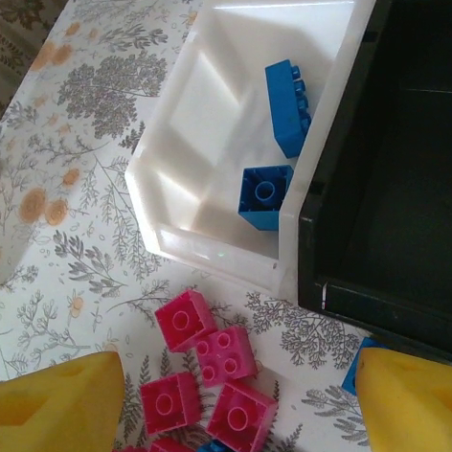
In 3D, how far are the fingertips from the blue lego at [291, 119]? No need to be exact. Reply in plain English.
=> Distance from the fingertips to the blue lego at [291, 119]: 0.20 m.
image from the wrist: is it up or down to get on the white container at [208, 131]
Use a full sentence.
=> Aiming the end effector at the white container at [208, 131] requires, in the camera image, a move up.
What distance along the pointing axis separates the jaws from the white container at [208, 131]? No need to be exact. Use a full sentence.
=> Projected onto the approach axis, the distance from the fingertips to the white container at [208, 131] comes to 0.22 m.
